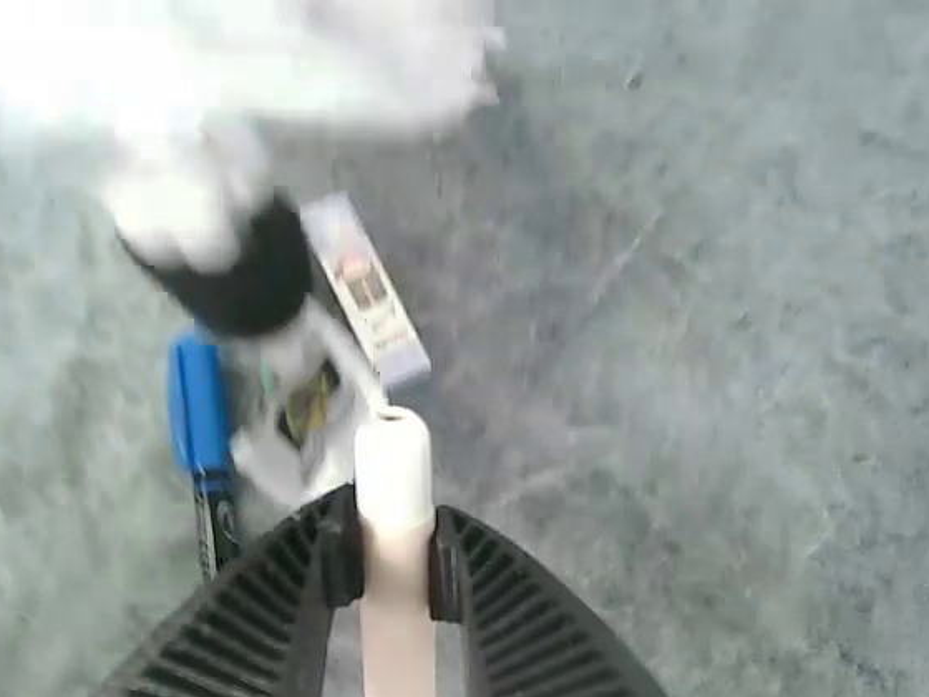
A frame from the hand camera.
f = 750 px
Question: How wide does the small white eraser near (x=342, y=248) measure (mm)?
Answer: About 17 mm

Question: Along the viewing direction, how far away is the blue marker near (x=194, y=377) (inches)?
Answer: About 8.8 in

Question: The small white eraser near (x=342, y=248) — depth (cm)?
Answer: About 23.9 cm

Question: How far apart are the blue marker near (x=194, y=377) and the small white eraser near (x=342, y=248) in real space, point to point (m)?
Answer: About 0.061 m

